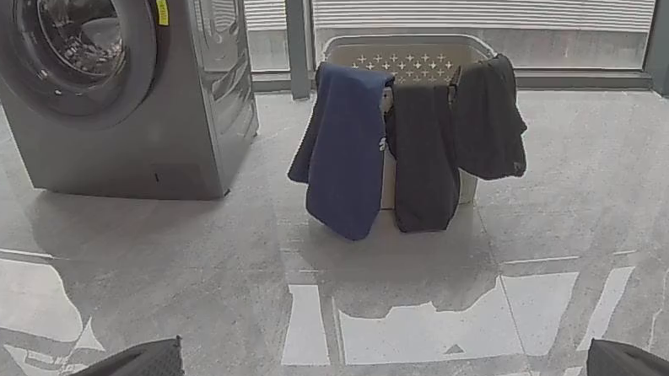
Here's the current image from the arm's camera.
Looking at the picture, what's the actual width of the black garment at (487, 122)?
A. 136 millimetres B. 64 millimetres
A
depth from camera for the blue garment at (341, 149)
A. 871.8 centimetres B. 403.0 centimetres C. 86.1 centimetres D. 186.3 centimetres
C
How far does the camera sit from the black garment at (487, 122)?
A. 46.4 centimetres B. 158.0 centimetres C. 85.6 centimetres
C
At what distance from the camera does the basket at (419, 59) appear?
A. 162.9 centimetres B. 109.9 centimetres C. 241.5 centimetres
B
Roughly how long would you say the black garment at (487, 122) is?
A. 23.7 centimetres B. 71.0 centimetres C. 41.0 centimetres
A
